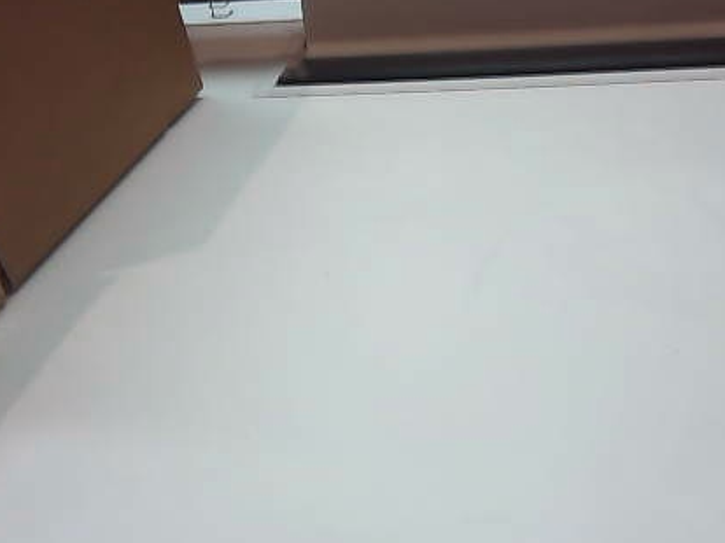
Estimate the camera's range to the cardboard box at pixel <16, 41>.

39.0 cm

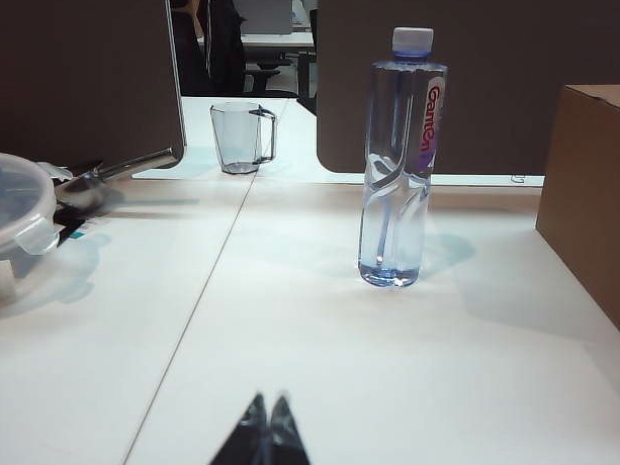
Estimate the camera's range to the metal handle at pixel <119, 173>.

59.9 cm

